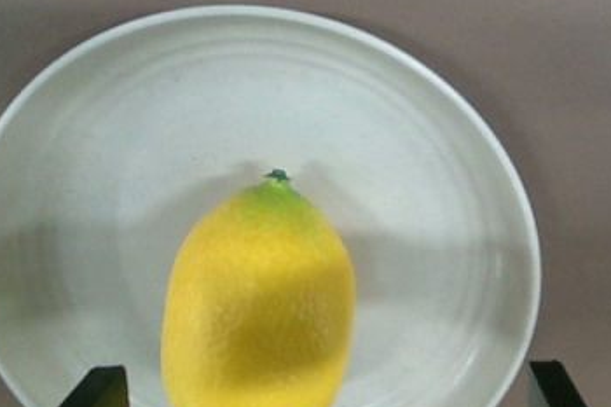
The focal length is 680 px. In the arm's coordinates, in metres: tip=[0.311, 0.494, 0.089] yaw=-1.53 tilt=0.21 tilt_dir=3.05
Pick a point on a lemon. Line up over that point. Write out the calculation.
Lemon: pixel (259, 306)
Going straight down, the gripper lands at: (340, 280)
Error right in the picture ≈ -0.022 m
Error up in the picture ≈ 0.001 m
Picture right, in the arm's axes = (cos(yaw), sin(yaw)) = (cos(-1.53), sin(-1.53)) = (0.041, -0.999)
Picture up, in the arm's axes = (-sin(yaw), cos(yaw)) = (0.999, 0.041)
Move = error right * picture right + error up * picture up = -0.022 * (0.041, -0.999) + 0.001 * (0.999, 0.041) = (0.000, 0.022) m
Target = tip + move = (0.311, 0.494) + (0.000, 0.022) = (0.311, 0.516) m
Distance to move = sqrt(0.000^2 + 0.022^2) = 0.022 m
Lined up already (within 0.02 m)? 0.022 >= 0.02, so no
